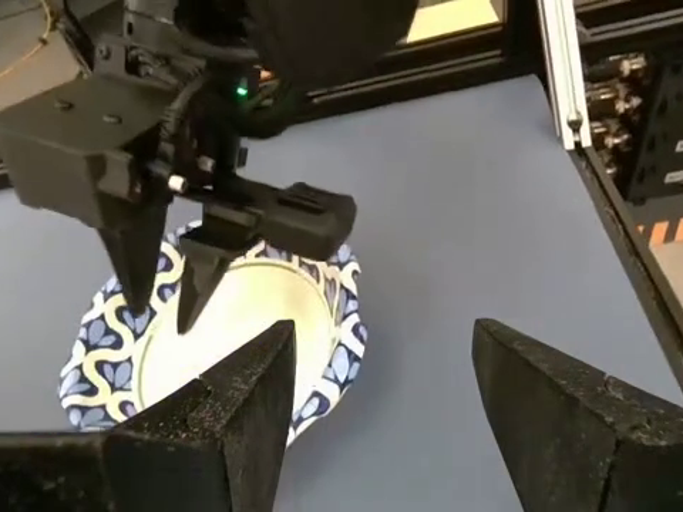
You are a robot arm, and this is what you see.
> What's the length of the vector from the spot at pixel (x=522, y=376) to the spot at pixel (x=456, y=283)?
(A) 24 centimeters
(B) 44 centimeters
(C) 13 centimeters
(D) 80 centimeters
A
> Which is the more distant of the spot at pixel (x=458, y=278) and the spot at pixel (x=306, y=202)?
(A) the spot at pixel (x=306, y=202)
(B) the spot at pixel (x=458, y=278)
B
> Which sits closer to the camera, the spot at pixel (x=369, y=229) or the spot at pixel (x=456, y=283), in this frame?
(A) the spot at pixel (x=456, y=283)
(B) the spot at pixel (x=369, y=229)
A
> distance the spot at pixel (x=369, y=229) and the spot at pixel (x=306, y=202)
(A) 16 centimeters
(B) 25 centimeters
A
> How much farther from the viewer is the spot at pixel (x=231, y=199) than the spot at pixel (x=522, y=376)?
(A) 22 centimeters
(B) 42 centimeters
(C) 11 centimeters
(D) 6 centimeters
C
